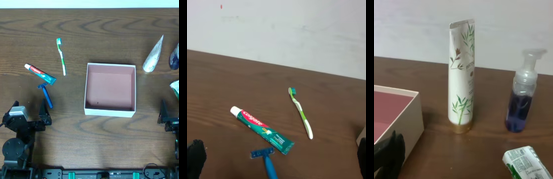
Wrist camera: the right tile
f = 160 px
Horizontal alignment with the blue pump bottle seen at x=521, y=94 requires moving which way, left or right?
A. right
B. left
A. right
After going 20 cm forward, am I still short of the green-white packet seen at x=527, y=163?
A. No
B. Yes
A. No
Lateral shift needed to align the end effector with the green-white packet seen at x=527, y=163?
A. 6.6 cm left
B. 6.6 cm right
B. 6.6 cm right
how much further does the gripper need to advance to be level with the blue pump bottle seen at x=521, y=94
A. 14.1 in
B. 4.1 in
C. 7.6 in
C. 7.6 in
